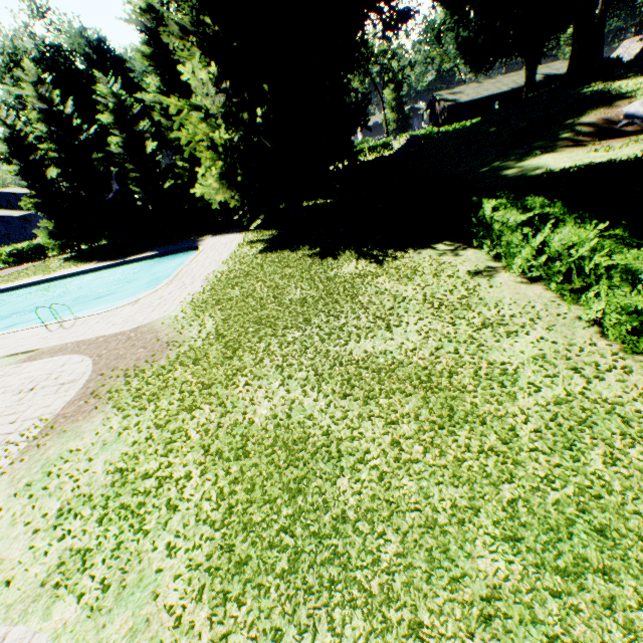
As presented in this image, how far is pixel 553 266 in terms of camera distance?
7145mm

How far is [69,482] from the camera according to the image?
609 cm

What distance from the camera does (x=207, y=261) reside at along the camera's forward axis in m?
18.0

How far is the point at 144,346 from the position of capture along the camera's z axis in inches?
413

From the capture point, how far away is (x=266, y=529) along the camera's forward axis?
14.8 ft

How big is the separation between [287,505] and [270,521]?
31 centimetres

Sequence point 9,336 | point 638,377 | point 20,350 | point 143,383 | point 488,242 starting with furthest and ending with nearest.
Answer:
point 9,336, point 20,350, point 488,242, point 143,383, point 638,377

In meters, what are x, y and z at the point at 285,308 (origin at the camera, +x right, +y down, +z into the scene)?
(-1.16, -0.41, 10.46)

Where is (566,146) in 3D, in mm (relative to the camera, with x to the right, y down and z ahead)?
(14232, -10199, 18703)

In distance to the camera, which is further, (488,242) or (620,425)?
(488,242)

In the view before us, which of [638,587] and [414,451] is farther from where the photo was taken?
[414,451]

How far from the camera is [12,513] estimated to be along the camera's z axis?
5754 mm

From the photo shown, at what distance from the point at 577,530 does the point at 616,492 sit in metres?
0.75

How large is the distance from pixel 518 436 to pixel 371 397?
2.44 meters

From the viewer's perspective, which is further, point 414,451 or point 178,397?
point 178,397

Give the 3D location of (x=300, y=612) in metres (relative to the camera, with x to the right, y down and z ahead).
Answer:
(-0.23, 3.27, 3.61)

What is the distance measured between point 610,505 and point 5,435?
39.0ft

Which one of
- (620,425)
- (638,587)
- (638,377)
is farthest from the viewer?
(638,377)

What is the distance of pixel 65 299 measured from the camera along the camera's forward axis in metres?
25.0

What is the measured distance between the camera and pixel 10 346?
13250 millimetres

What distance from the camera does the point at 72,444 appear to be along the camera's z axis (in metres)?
7.03

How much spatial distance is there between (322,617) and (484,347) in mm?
5472

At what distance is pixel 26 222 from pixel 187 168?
62.5 m
